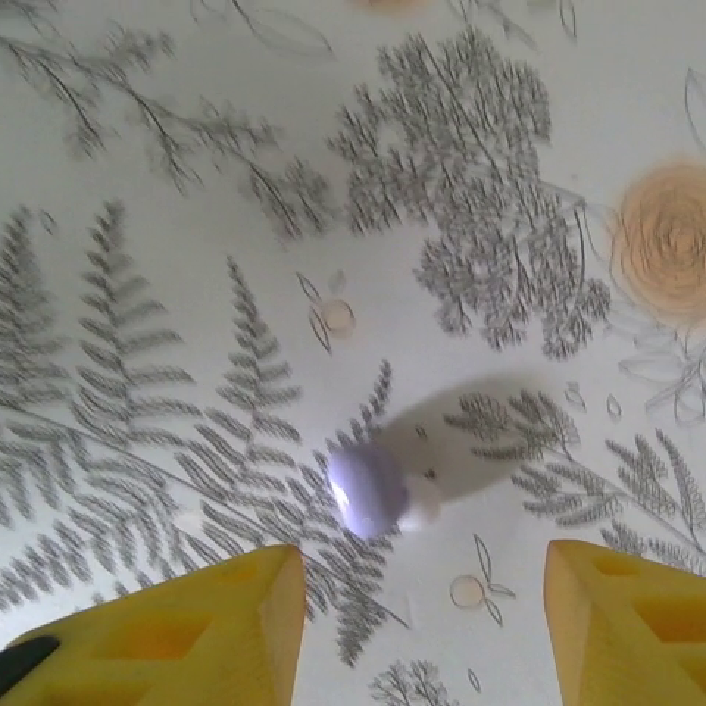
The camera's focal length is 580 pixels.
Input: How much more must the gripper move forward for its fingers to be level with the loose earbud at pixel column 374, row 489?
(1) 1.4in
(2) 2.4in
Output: (1)
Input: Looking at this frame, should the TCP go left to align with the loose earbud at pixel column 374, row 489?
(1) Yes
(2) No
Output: (1)
